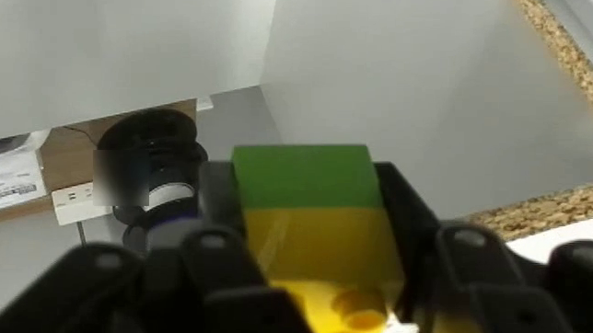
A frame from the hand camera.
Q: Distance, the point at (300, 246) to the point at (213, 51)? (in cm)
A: My estimate is 44.5 centimetres.
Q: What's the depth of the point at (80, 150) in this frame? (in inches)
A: Maybe 45.1 inches.
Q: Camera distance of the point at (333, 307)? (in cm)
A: It's about 14.5 centimetres away.
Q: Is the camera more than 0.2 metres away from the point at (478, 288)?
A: nope
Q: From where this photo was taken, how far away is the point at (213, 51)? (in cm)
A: It's about 56.9 centimetres away.
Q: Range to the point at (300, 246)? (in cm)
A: About 14.5 centimetres from the camera.
